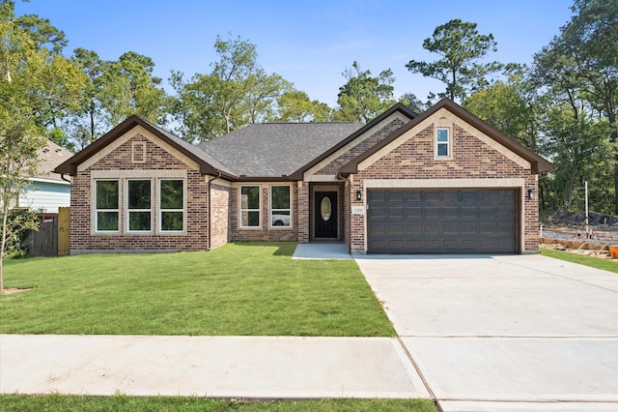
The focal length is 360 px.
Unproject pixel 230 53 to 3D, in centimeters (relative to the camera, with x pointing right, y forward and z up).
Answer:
(-732, 3394, 1415)

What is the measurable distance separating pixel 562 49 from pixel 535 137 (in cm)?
771

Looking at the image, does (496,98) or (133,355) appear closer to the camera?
(133,355)

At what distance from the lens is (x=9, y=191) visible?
7.63 meters

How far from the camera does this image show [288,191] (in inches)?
664

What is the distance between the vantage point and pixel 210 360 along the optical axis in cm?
408

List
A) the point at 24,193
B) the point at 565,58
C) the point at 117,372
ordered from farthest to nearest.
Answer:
the point at 565,58 → the point at 24,193 → the point at 117,372

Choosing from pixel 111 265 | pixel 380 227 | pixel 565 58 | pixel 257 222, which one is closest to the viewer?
pixel 111 265

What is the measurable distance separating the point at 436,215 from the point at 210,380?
10493mm

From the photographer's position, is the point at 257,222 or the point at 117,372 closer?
the point at 117,372

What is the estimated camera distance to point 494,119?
33906mm

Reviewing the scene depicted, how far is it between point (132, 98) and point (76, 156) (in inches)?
1054

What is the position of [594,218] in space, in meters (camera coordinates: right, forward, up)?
(21.46, 27.42, -0.91)

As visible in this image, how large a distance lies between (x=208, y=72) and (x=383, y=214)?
1097 inches

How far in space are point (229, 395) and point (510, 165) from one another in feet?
39.7

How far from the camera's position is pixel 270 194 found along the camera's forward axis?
16.8 m

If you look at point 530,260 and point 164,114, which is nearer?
point 530,260

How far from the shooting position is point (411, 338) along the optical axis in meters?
4.75

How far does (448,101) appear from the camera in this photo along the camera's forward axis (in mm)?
12094

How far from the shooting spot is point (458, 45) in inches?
1505

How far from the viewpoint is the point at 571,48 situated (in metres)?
31.7

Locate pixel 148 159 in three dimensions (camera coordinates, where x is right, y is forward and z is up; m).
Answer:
(-5.96, 13.52, 1.74)

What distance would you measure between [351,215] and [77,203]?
398 inches
